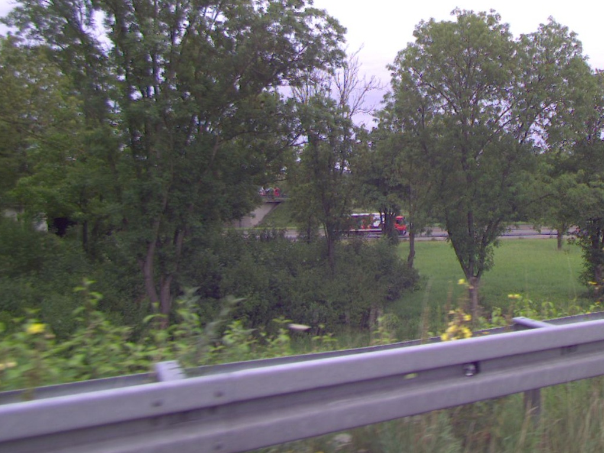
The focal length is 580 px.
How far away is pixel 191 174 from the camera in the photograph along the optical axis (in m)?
24.5

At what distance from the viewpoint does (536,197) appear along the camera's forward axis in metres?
26.5

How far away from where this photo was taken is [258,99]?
948 inches

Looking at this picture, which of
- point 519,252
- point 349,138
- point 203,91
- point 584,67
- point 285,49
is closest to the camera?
point 285,49

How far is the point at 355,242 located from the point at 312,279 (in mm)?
10488

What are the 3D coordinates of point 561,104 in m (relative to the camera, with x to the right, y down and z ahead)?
(14.25, -6.39, 30.04)

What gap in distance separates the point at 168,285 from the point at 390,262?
15.7 m

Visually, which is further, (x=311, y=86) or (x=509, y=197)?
(x=311, y=86)

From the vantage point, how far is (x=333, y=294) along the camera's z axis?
28.8m

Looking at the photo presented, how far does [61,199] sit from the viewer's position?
32398mm

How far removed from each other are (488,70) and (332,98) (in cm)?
771

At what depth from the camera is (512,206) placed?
1108 inches

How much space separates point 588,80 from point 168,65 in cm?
1981

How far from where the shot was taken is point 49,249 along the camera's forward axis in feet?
105

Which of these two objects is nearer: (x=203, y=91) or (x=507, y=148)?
(x=203, y=91)

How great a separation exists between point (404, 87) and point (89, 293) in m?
16.1

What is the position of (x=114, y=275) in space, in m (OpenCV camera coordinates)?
(-9.13, 2.26, 31.38)

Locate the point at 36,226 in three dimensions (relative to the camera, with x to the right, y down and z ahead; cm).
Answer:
(-1538, -13, 3780)

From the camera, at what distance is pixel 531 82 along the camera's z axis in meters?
26.6

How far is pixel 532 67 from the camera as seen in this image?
2634 cm

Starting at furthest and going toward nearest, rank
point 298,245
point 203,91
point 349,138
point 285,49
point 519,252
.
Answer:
point 519,252
point 298,245
point 349,138
point 203,91
point 285,49

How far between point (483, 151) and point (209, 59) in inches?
539

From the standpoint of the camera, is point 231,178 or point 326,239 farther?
point 326,239
